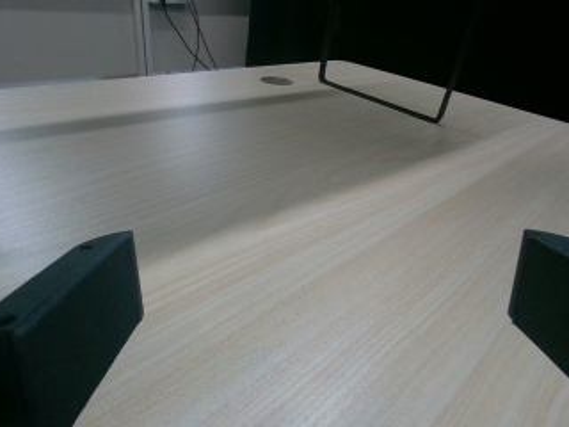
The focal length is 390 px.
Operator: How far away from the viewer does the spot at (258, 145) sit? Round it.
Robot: About 43 cm
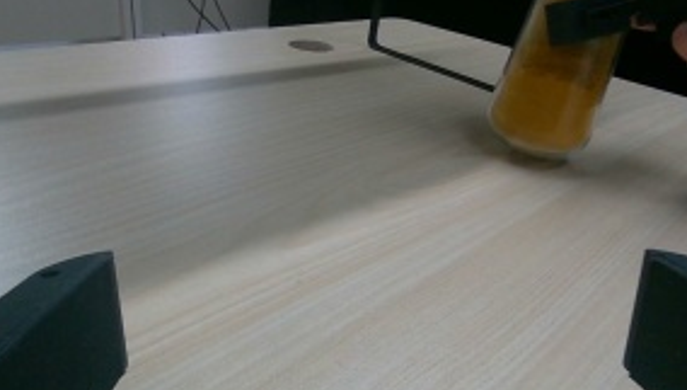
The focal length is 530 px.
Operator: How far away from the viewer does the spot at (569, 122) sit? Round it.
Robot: About 41 cm
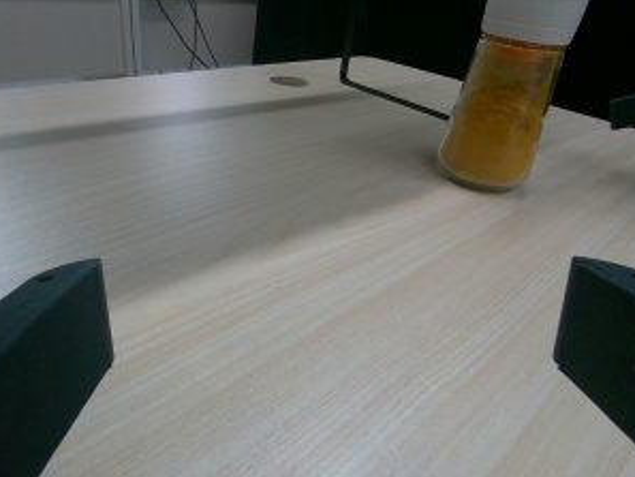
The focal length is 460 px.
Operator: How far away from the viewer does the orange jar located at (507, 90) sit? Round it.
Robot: About 39 cm
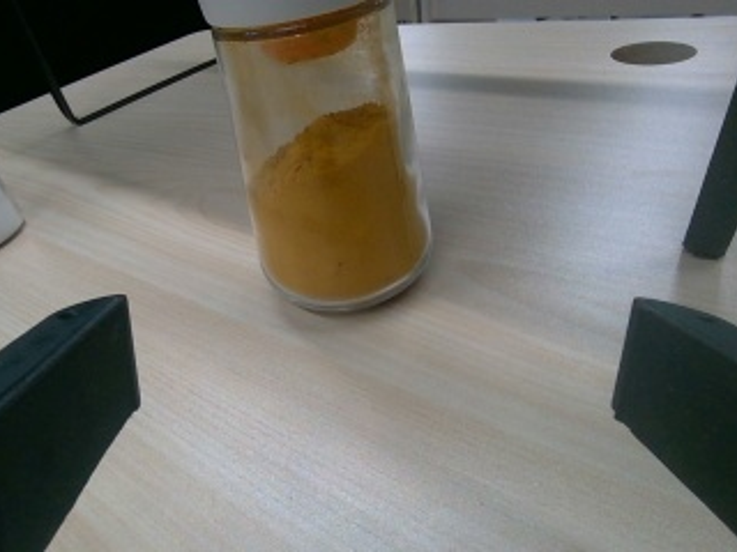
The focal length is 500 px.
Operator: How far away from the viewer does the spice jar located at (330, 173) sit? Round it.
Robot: About 19 cm
